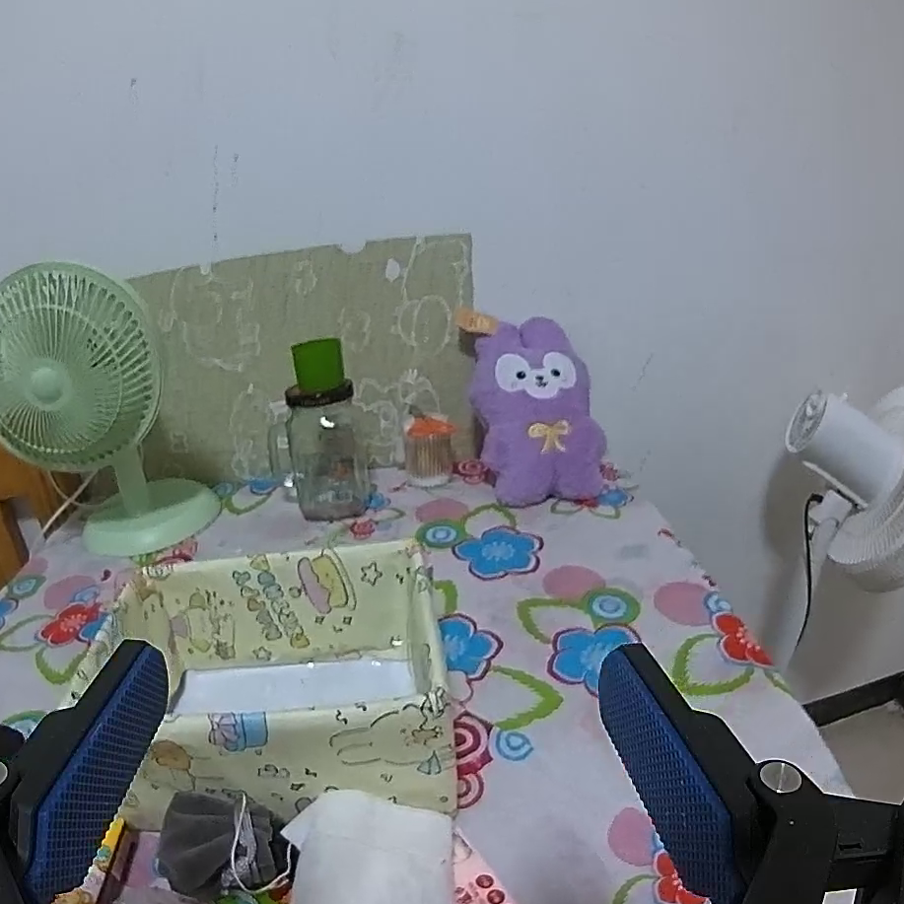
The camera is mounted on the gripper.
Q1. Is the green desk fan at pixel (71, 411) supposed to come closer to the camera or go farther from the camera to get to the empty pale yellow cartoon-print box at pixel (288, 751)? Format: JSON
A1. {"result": "closer"}

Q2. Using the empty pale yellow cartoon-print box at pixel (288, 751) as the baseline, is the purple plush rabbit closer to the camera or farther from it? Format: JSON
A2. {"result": "farther"}

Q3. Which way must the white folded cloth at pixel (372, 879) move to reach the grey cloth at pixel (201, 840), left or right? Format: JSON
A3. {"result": "left"}

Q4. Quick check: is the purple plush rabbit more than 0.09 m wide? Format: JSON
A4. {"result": true}

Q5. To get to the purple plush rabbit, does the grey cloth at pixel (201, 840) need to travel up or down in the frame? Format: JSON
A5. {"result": "up"}

